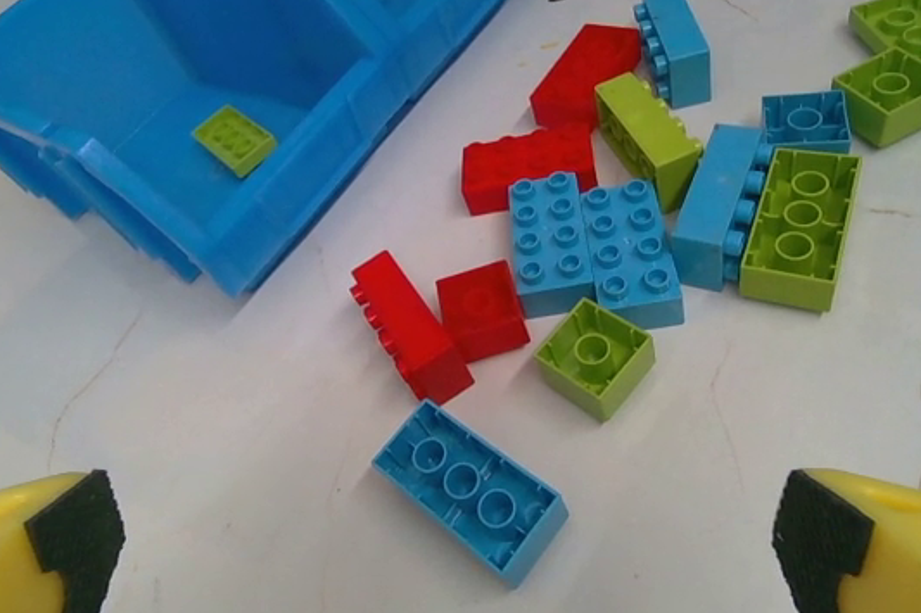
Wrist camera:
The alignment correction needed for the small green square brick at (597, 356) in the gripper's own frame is 6.0 centimetres right and 7.6 centimetres down.
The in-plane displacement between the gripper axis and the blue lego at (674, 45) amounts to 11.4 centimetres right and 2.1 centimetres up.
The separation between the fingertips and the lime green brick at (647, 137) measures 23.7 centimetres.
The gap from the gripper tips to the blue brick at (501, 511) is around 14.6 centimetres.
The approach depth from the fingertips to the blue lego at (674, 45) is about 26.9 centimetres.
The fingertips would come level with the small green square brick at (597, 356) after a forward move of 14.7 centimetres.
